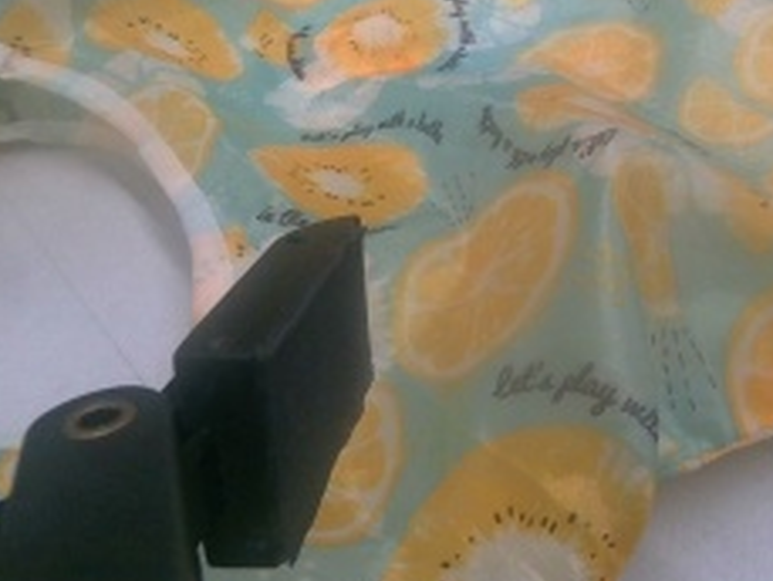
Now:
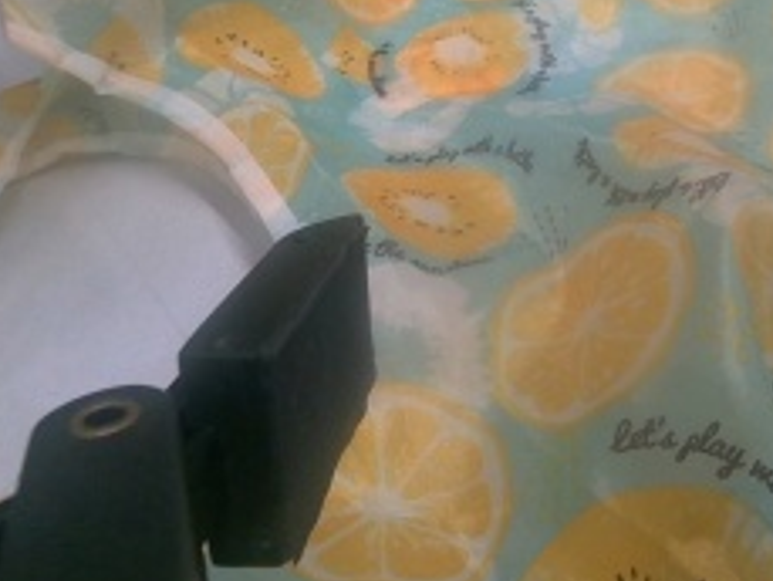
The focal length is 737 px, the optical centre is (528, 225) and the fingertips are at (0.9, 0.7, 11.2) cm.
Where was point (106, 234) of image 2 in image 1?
[15, 222]
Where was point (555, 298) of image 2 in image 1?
[458, 262]
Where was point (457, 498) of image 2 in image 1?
[352, 454]
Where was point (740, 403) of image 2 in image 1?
[615, 344]
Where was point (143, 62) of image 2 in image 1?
[49, 46]
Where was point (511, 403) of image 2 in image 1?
[411, 363]
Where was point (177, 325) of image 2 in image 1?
[88, 309]
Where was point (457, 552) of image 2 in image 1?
[349, 504]
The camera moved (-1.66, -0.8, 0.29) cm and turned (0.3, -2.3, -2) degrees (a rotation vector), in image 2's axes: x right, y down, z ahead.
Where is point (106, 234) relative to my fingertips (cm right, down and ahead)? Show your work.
Same point in image 1: (15, 222)
Lens distortion: small
With the camera's turn undone = (15, 222) rotated by (-0.3, 2.3, 2) degrees = (58, 209)
Shift in x = 58 - 106 = -48 px
Pixels from centre = 58 - 528 = -470 px
Depth = (focal length × move right - pixels from centre × move ahead) / shift = (737 × (-1.66) - (-470) × 0.29) / (-48) = (-1223.42 - (-136.3)) / (-48) = -1087.12 / (-48) = 22.6 cm
Right of the camera = (x - centre x) × depth / focal length = (106 - 528) × 22.6 / 737 = -12.9 cm
Down from the camera = (y - centre y) × depth / focal length = (234 - 225) × 22.6 / 737 = 0.3 cm
Offset = (right, down, depth) - fingertips = (-12.9, 0.3, 22.6) - (0.9, 0.7, 11.2) = (-13.8, -0.4, 11.4) cm
If I closed now, would that point be between the fingertips? no
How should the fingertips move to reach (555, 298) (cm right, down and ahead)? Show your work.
Same point in image 1: (458, 262)
Lens distortion: small
With the camera's turn undone = (458, 262) rotated by (-0.3, 2.3, 2) degrees = (486, 264)
Shift in x = 486 - 555 = -69 px
Pixels from centre = 486 - 528 = -42 px
Depth = (focal length × move right - pixels from centre × move ahead) / shift = (737 × (-1.66) - (-42) × 0.29) / (-69) = (-1223.42 - (-12.18)) / (-69) = -1211.24 / (-69) = 17.6 cm
Right of the camera = (x - centre x) × depth / focal length = (555 - 528) × 17.6 / 737 = 0.6 cm
Down from the camera = (y - centre y) × depth / focal length = (298 - 225) × 17.6 / 737 = 1.7 cm
Offset = (right, down, depth) - fingertips = (0.6, 1.7, 17.6) - (0.9, 0.7, 11.2) = (-0.3, 1.0, 6.4) cm
If I closed now, would that point be between the fingertips? no
